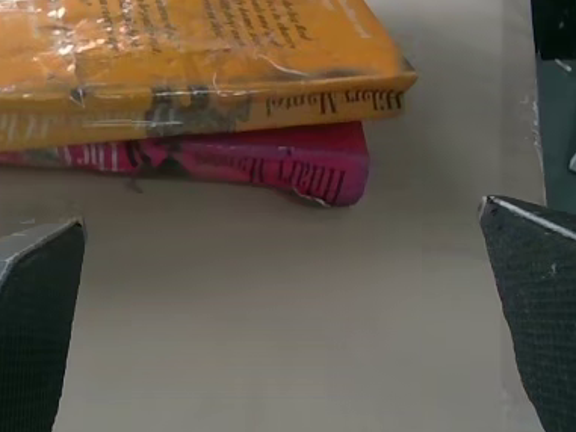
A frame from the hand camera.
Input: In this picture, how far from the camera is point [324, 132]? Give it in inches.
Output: approx. 9.3 inches
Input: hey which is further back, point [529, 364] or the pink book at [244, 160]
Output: the pink book at [244, 160]
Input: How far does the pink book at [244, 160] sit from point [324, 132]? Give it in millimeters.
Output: approx. 34 millimeters
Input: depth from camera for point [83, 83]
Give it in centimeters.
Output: approx. 18.9 centimeters
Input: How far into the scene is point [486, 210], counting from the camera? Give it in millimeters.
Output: approx. 105 millimeters
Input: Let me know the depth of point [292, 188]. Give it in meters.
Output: approx. 0.237 meters
